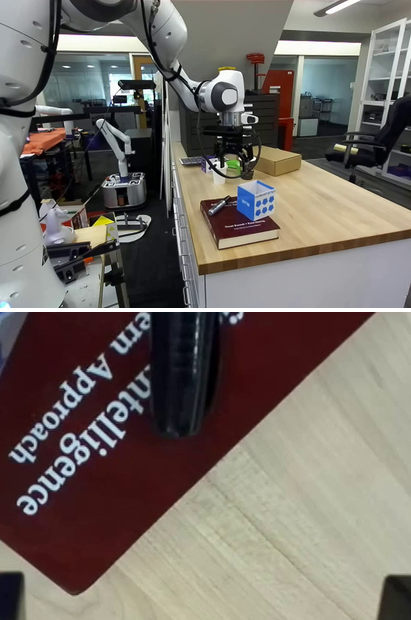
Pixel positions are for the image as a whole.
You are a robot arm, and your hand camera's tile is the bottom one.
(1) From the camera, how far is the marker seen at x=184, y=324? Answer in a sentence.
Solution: The distance from the camera to the marker seen at x=184, y=324 is 23.7 cm.
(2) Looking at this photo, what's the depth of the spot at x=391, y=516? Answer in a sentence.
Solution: From the viewpoint of this photo, the spot at x=391, y=516 is 33.8 cm away.
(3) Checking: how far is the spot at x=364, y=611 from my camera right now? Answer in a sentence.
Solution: The depth of the spot at x=364, y=611 is 35.1 cm.
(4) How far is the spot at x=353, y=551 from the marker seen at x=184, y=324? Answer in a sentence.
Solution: The marker seen at x=184, y=324 lies at a distance from the spot at x=353, y=551 of about 16.0 cm.
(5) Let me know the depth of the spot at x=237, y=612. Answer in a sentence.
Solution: The range from the camera to the spot at x=237, y=612 is 34.1 cm.
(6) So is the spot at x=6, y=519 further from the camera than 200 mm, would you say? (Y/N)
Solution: Y
